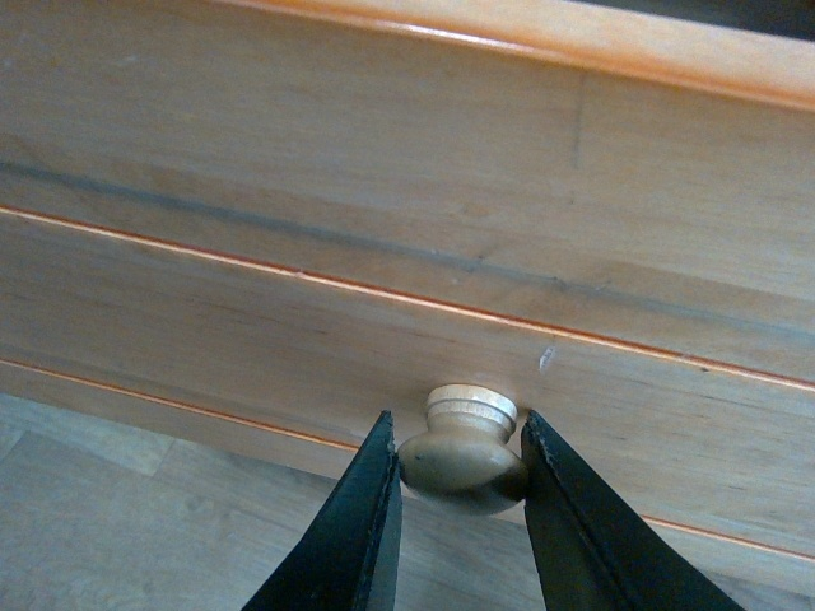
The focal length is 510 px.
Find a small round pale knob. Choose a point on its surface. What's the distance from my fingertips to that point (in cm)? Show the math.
Where the fingertips would meet: at (448, 425), depth ≈ 10.0 cm
Small round pale knob: at (464, 449), depth ≈ 8.4 cm
Ahead = object depth − fingertip depth = 8.4 − 10.0 = -1.6 cm
Right of the fingertips ≈ 0.1 cm
Down from the fingertips ≈ 0.1 cm
Total distance = √(ahead² + right² + down²) = √((-1.6)² + 0.1² + 0.1²) = 1.6 cm
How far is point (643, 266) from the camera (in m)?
0.066
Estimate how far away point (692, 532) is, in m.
0.135
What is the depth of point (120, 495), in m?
0.434
